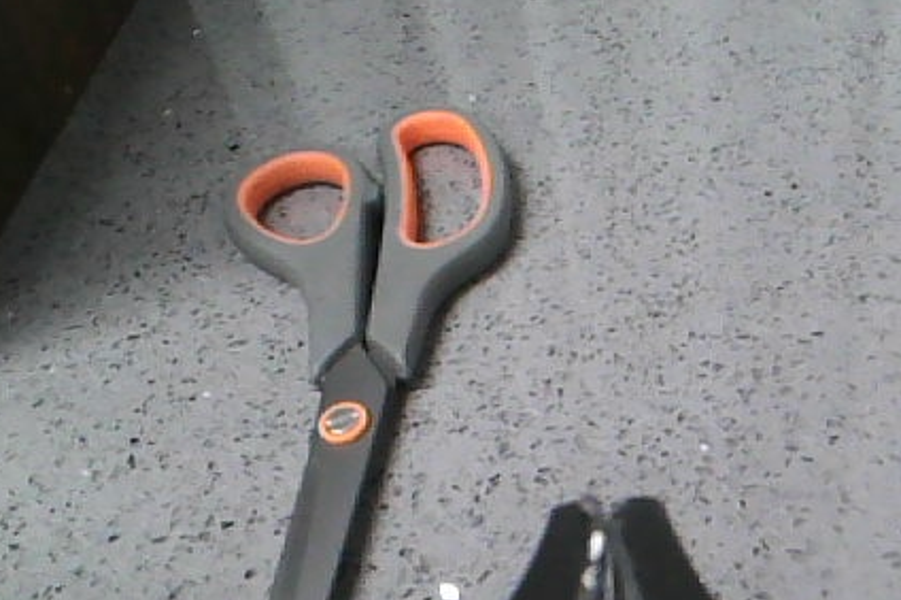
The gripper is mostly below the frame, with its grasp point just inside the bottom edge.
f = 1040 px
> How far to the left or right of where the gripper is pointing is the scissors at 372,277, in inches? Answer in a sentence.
Measured sideways from the fingers, the position of the scissors at 372,277 is 2.3 in left.
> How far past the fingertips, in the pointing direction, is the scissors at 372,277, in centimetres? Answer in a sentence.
The approach depth from the fingertips to the scissors at 372,277 is about 15.1 cm.
